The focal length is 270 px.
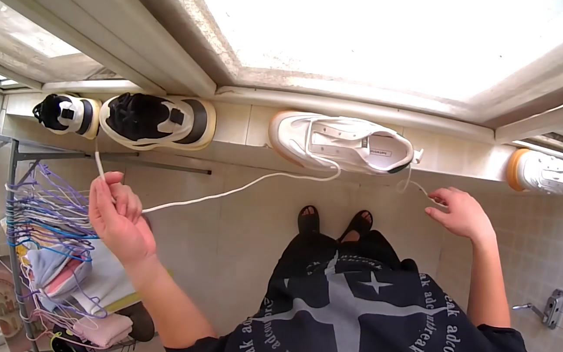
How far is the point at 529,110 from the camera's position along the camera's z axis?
27.7 centimetres

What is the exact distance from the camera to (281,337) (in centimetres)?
29.9

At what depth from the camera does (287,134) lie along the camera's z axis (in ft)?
1.49

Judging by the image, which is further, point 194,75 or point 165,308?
point 194,75

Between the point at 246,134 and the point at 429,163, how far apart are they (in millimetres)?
373

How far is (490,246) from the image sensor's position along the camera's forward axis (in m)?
0.35

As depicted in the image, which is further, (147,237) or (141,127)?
(141,127)

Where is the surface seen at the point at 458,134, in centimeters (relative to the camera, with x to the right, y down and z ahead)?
(36.1, -8.1, 46.0)

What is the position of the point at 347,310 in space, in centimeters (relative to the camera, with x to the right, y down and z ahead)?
(8.2, 17.9, 31.7)

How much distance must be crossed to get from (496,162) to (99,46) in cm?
77.6

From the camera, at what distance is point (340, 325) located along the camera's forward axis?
0.988ft

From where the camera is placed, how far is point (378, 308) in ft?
1.01

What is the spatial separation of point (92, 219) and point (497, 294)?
64.6 centimetres

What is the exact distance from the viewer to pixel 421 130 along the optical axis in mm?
484

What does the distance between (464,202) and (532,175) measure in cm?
19.7

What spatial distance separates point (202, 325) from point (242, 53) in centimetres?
44.5

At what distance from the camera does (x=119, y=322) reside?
2.325 feet

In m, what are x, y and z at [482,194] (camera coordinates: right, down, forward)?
(0.926, 0.109, 0.998)

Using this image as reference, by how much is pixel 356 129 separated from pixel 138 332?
4.369 feet

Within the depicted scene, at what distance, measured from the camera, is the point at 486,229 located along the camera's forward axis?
361 mm
